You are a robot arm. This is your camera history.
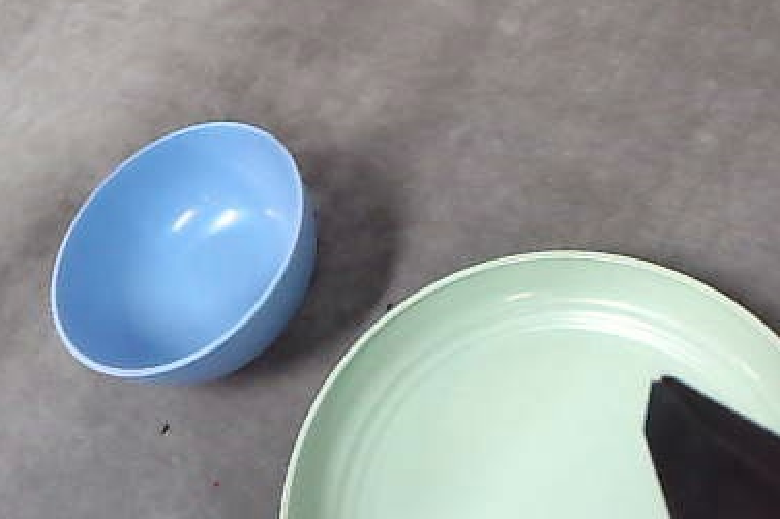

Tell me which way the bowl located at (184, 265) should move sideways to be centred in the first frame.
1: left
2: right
2
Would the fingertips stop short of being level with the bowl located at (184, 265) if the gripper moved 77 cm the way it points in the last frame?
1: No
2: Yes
1
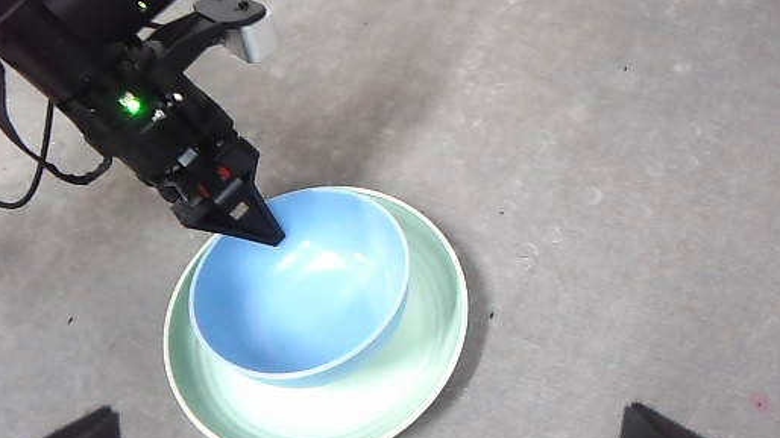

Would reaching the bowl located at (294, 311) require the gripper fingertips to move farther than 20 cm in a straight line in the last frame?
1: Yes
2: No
1
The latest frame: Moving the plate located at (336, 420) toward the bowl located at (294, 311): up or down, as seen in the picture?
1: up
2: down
1
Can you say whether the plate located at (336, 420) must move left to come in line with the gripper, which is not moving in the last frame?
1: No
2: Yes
1
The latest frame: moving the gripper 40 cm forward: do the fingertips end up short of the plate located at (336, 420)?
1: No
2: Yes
1
